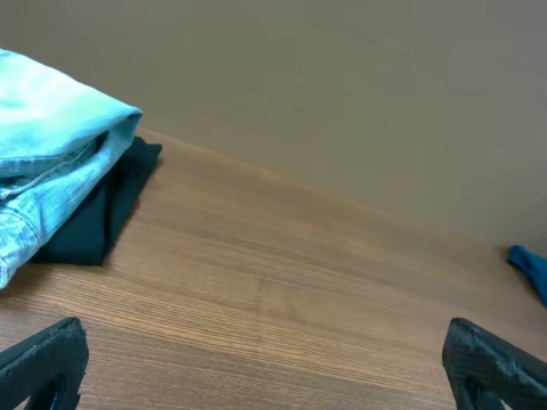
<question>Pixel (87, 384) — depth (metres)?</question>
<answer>0.234 m or so.</answer>
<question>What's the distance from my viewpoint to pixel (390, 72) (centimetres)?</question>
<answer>55.9 cm from the camera.</answer>
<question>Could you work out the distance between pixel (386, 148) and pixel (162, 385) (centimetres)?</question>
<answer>Around 50.9 cm, point to point.</answer>
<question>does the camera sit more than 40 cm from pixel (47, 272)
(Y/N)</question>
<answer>N</answer>
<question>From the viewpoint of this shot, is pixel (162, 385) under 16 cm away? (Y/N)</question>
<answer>N</answer>
